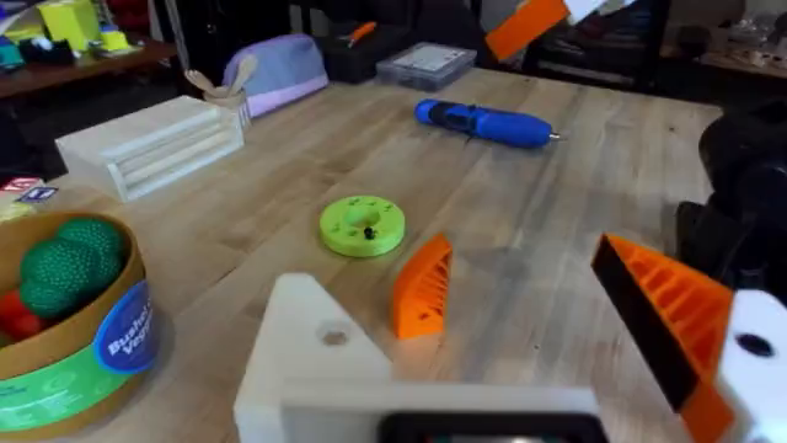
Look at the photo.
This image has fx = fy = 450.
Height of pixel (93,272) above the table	3.5in
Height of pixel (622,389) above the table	0.0in
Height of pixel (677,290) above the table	8.5in
